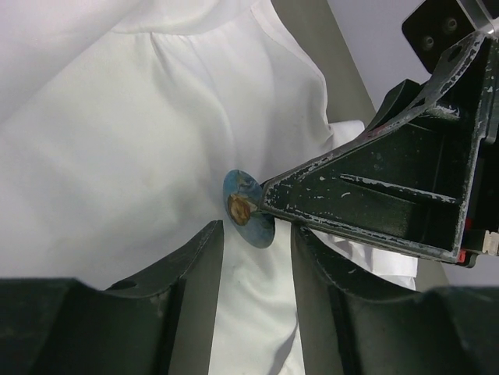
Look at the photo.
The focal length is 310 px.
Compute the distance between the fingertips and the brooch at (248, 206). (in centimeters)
It measures 1 cm.
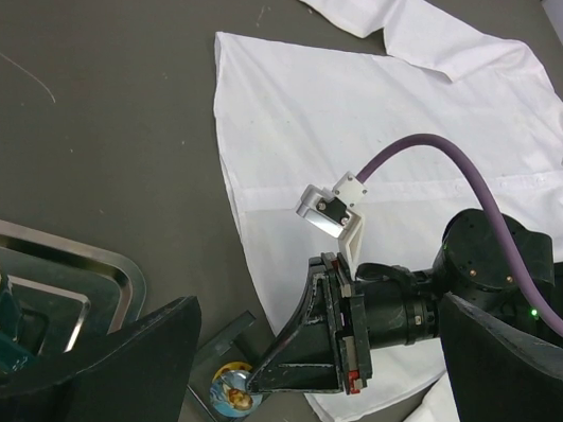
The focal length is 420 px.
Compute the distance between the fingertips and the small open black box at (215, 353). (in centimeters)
It measures 23 cm.
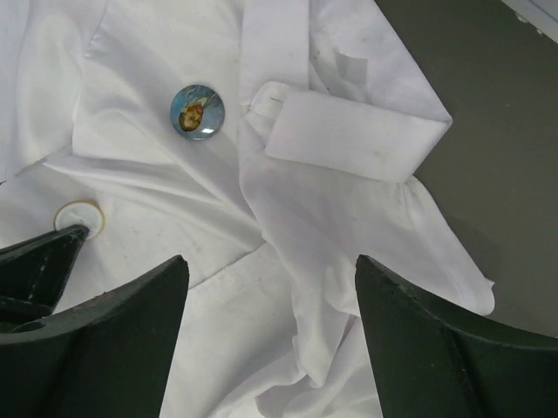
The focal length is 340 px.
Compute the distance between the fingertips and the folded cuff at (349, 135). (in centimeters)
It measures 12 cm.
